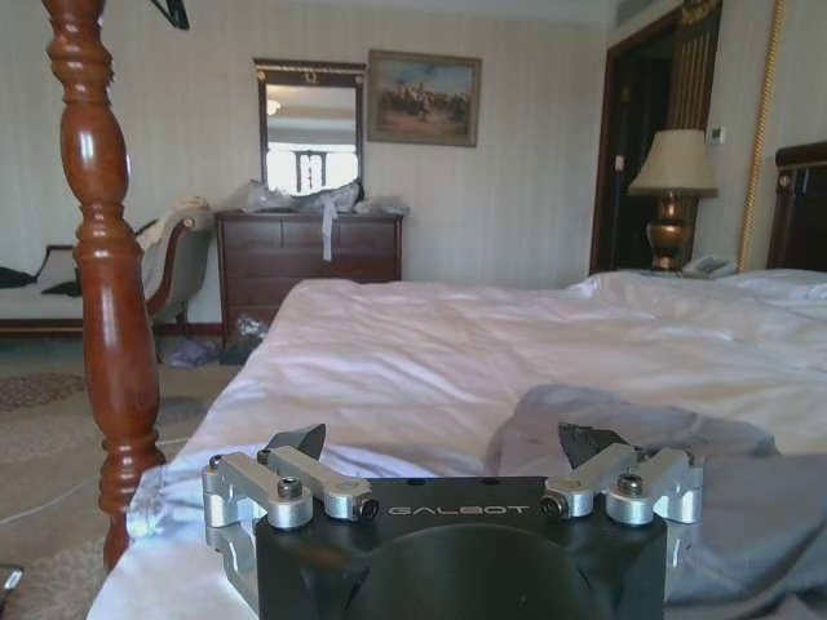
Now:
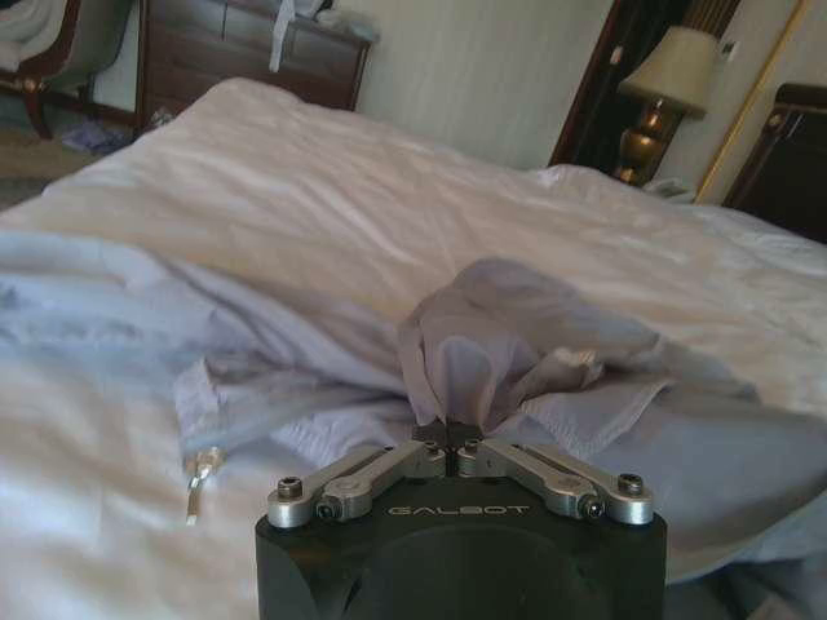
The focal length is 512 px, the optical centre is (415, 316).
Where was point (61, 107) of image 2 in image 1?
[164, 335]
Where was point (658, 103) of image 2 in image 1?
[670, 195]
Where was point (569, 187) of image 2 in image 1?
[608, 293]
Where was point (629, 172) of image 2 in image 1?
[666, 259]
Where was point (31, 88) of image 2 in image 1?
[147, 327]
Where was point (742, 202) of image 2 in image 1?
[785, 259]
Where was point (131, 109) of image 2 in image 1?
[218, 321]
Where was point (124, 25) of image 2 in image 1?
[206, 258]
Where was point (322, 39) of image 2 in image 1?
[362, 224]
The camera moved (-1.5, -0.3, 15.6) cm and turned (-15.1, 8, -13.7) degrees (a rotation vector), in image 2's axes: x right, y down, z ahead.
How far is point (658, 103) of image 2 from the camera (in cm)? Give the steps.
In image 1: (670, 195)
Lens distortion: small
With the camera's turn undone = (670, 195) rotated by (15.1, -8, 13.7) degrees = (641, 114)
Shift in x = 641 - 658 = -17 px
Pixels from centre = 641 - 415 = 226 px
Depth = (focal length * move right - pixels from centre * move ahead) / shift = (512 * (-1.5) - 226 * 15.6) / (-17) = (-768 - 3525.6) / (-17) = -4293.6 / (-17) = 252.6 cm
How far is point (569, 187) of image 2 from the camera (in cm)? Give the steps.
In image 1: (608, 293)
Lens distortion: small
With the camera's turn undone = (608, 293) rotated by (15.1, -8, 13.7) degrees = (552, 197)
Shift in x = 552 - 569 = -17 px
Pixels from centre = 552 - 415 = 137 px
Depth = (focal length * move right - pixels from centre * move ahead) / shift = (512 * (-1.5) - 137 * 15.6) / (-17) = (-768 - 2137.2) / (-17) = -2905.2 / (-17) = 170.9 cm
